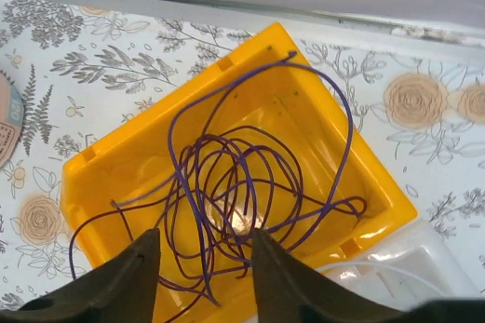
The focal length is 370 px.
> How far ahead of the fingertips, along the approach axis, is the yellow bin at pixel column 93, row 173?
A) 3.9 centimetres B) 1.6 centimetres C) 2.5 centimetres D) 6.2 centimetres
D)
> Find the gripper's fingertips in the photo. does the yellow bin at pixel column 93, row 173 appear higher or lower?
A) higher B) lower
A)
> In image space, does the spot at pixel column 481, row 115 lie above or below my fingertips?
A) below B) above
B)
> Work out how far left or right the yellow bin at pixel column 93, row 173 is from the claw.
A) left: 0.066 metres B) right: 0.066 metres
A)
